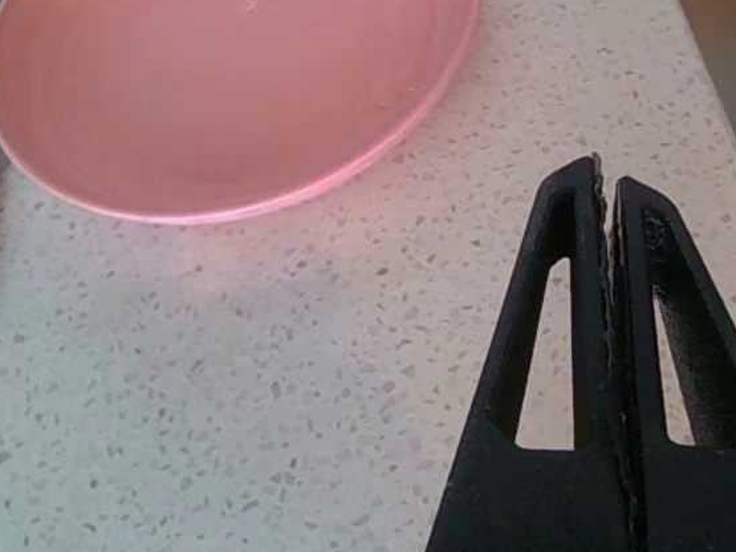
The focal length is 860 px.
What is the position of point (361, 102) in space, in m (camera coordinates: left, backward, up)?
(0.001, -0.339, 0.068)

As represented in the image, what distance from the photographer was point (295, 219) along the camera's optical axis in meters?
0.328

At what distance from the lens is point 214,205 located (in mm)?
317

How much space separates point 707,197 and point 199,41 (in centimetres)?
21.9

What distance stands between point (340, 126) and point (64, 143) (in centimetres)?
10.3

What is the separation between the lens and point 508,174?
316 millimetres

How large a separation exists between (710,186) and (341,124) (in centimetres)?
14.1

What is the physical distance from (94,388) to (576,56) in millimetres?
217

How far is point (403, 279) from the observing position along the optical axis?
1.007 feet

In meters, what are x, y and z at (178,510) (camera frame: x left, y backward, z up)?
(0.058, -0.290, -0.074)

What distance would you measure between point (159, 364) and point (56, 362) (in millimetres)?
38

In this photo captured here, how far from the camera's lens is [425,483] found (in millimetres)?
273

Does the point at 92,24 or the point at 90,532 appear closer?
the point at 90,532

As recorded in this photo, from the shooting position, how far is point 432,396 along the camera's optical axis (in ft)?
0.937

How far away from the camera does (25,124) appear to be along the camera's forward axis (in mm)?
348

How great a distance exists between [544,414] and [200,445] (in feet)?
0.372

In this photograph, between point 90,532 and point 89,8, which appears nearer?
point 90,532

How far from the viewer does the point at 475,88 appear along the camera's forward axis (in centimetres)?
33.7

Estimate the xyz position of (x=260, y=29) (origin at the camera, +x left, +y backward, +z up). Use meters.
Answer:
(0.044, -0.370, 0.104)

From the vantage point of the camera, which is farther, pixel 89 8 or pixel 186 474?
pixel 89 8

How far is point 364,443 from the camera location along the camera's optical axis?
284mm
